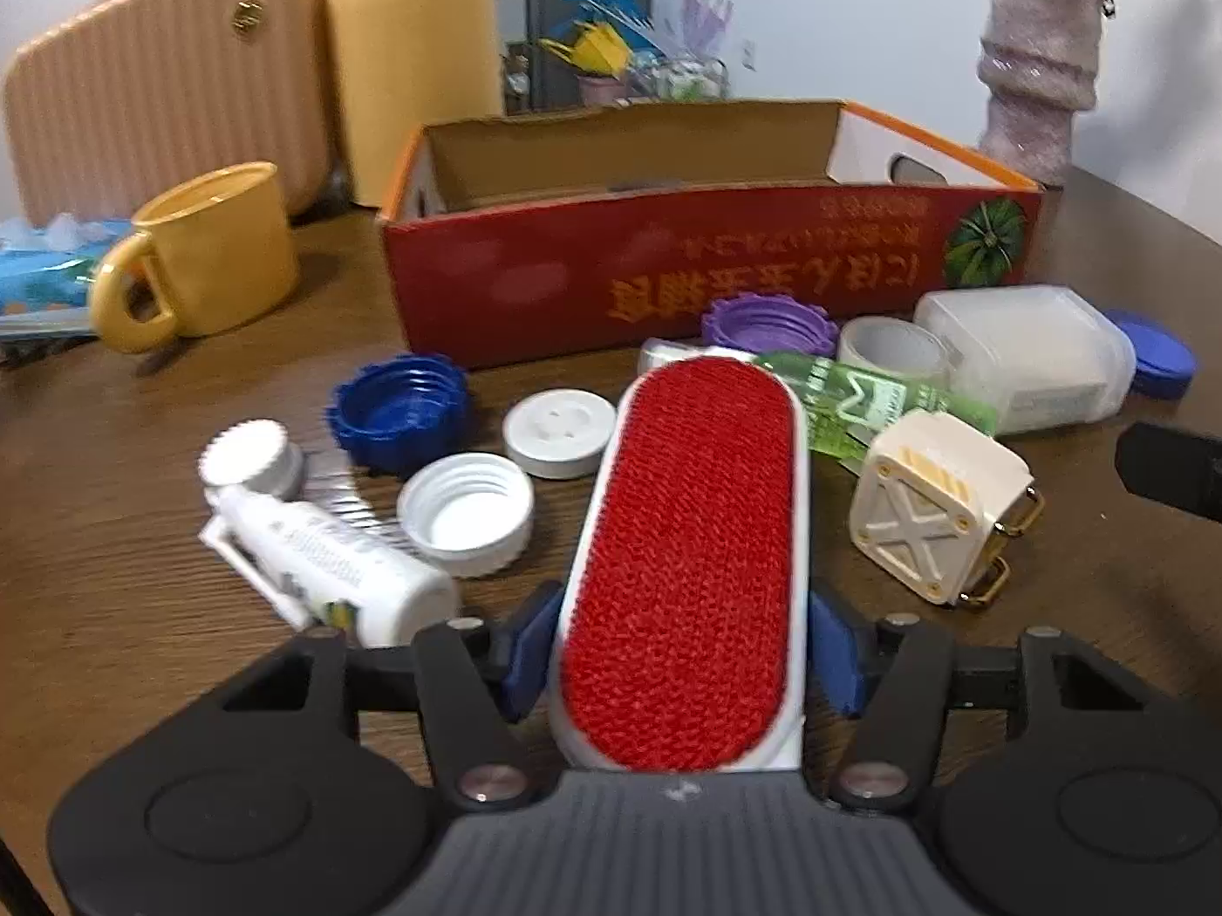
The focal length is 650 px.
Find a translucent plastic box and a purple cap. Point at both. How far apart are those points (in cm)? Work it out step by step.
Translucent plastic box: at (1035, 352), depth ≈ 22.8 cm
Purple cap: at (759, 324), depth ≈ 27.1 cm
Offset in the image plane ≈ 10.7 cm
Depth offset = 27.1 - 22.8 = 4.3 cm
Distance = √(offset in the image plane² + depth offset²) = √(10.7² + 4.3²) = 11.5 cm
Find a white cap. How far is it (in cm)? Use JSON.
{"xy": [556, 431], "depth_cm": 22.5}
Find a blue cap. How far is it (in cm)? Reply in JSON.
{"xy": [1166, 365], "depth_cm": 26.8}
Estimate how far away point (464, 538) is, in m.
0.184
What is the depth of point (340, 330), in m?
0.302
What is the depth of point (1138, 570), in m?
0.187
